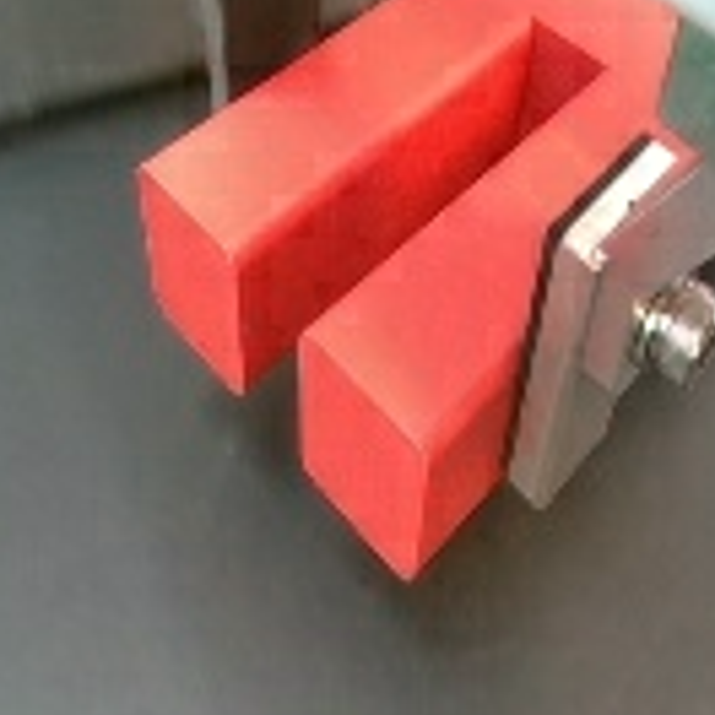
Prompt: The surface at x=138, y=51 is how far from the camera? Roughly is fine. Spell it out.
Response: Twenty-two centimetres

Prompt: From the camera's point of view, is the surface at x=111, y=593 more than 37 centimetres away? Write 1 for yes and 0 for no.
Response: 0

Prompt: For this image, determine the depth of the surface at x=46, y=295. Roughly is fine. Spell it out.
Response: Nineteen centimetres

